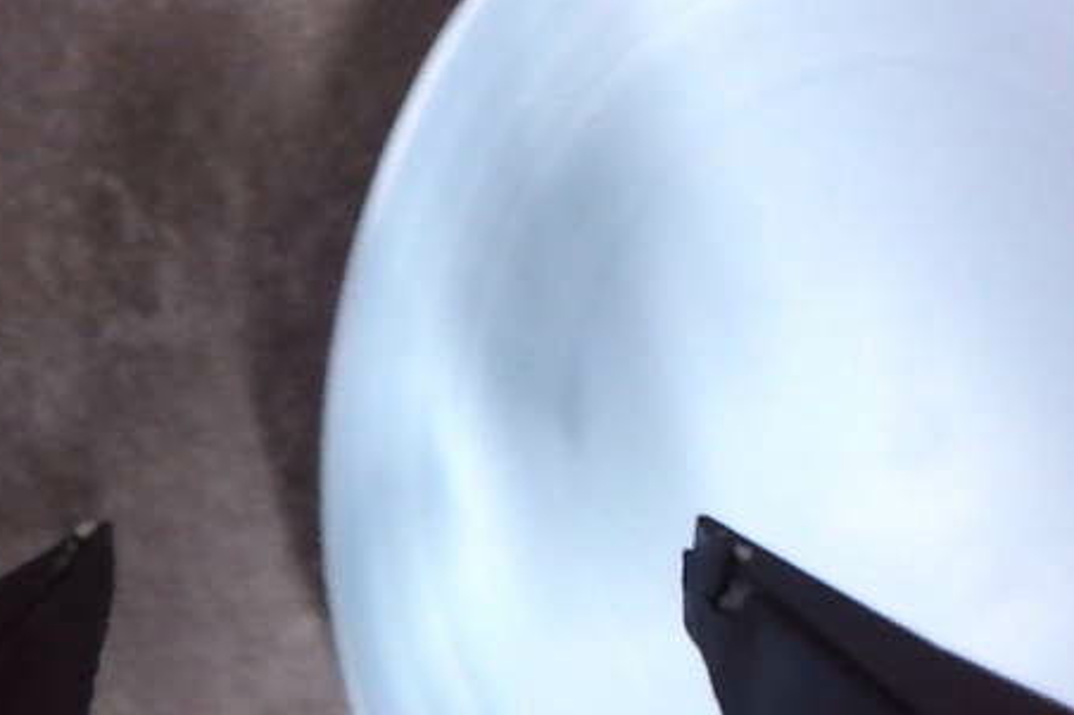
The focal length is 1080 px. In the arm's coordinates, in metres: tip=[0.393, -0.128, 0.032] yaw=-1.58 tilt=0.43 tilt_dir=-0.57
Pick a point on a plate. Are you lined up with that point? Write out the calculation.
Plate: pixel (749, 231)
Spot straight below the gripper: (374, 535)
Error right in the picture ≈ 0.058 m
Error up in the picture ≈ 0.042 m
Picture right, in the arm's axes = (cos(yaw), sin(yaw)) = (cos(-1.58), sin(-1.58)) = (-0.009, -1.000)
Picture up, in the arm's axes = (-sin(yaw), cos(yaw)) = (1.000, -0.009)
Move = error right × picture right + error up × picture up = 0.058 × (-0.009, -1.000) + 0.042 × (1.000, -0.009) = (0.041, -0.058) m
Goal = tip + move = (0.393, -0.128) + (0.041, -0.058) = (0.434, -0.186) m
Distance to move = √(0.041² + (-0.058)²) = 0.071 m
Lined up (within 0.02 m)? 0.071 ≥ 0.02, so no
